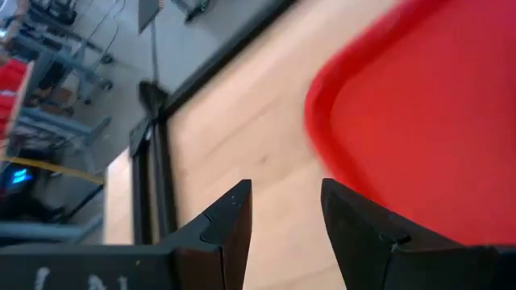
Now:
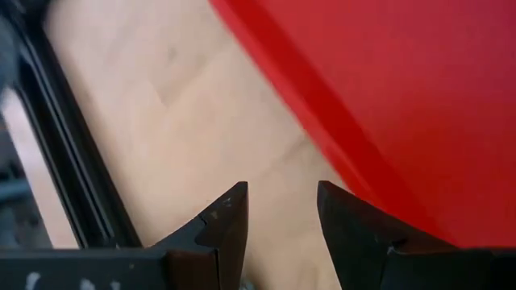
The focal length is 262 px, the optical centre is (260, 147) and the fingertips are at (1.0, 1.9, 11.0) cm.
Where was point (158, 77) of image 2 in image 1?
[248, 173]
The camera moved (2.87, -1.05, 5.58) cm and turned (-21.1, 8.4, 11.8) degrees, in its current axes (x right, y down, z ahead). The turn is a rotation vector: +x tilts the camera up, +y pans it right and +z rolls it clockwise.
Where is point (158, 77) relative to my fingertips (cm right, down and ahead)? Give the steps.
Same point in image 1: (248, 173)
Lens distortion: small
Without the rotation = (248, 173) rotated by (21.1, -8.4, -11.8) degrees = (203, 81)
Disparity in x = 203 − 158 = 45 px
Pixels from centre = 203 − 260 = -57 px
Depth = (focal length × move right − pixels from centre × move ahead) ÷ disparity = (262 × 2.87 − (-57) × 5.58) ÷ 45 = (751.94 − (-318.06)) ÷ 45 = 1070 ÷ 45 = 23.8 cm
Right of the camera = (x − centre x) × depth ÷ focal length = (158 − 260) × 23.8 ÷ 262 = -9.3 cm
Down from the camera = (y − centre y) × depth ÷ focal length = (77 − 147) × 23.8 ÷ 262 = -6.4 cm
Offset = (right, down, depth) − fingertips = (-9.3, -6.4, 23.8) − (1.0, 1.9, 11.0) = (-10.3, -8.3, 12.8) cm
Between the fingers? no
